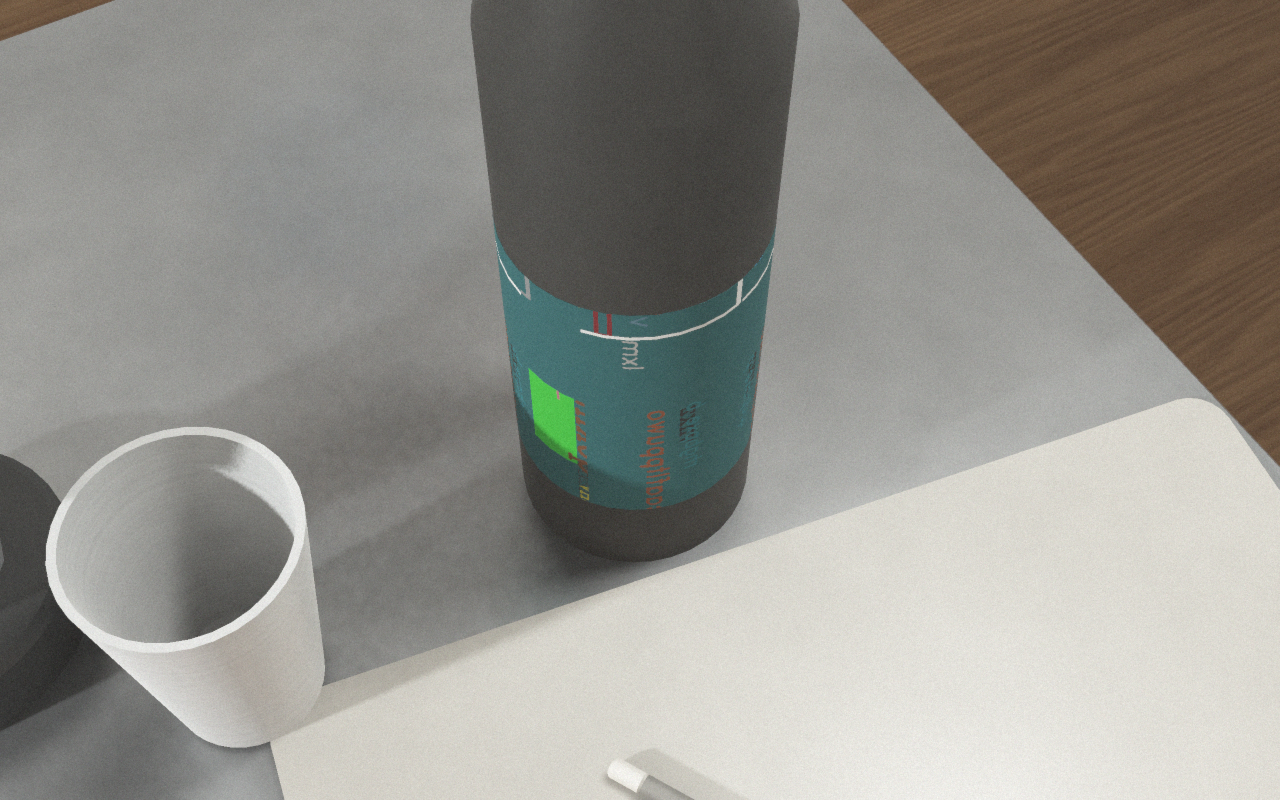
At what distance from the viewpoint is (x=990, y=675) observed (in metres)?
0.556

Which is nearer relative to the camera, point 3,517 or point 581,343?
point 581,343

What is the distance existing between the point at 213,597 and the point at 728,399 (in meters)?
0.199

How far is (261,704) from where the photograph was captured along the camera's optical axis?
1.668 feet

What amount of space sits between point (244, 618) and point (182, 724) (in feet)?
0.383

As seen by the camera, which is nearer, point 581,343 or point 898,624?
point 581,343

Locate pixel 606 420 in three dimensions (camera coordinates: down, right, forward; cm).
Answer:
(0.7, -1.1, 50.2)

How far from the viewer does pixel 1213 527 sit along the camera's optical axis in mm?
590

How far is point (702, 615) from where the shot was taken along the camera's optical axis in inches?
22.39

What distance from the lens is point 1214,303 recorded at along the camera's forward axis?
1.559 m

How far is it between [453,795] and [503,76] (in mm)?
258

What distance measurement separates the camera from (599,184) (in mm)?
407

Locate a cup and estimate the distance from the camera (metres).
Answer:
[193,572], 0.539 metres

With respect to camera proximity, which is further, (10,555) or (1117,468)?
(1117,468)

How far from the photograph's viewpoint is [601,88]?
0.385 meters

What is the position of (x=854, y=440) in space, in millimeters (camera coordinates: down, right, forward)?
(16, 85, 613)

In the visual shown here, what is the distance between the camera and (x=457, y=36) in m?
0.739

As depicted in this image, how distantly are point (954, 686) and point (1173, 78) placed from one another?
4.455 ft
